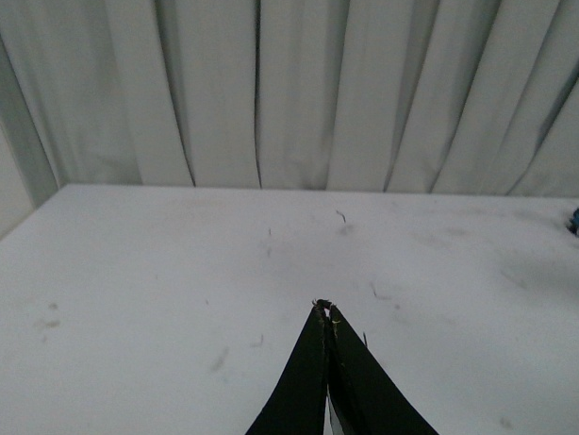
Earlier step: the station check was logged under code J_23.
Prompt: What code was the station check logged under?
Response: J_23

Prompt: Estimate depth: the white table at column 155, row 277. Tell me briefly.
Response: It's 19.1 in away.

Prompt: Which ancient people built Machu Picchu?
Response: The Inca

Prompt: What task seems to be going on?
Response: Unclear; the gripper is over a bare surface

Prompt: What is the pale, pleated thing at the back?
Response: It looks like a hanging curtain.

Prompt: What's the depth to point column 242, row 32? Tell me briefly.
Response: 20.3 in, roughly.

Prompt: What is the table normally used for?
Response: Holding things on its top

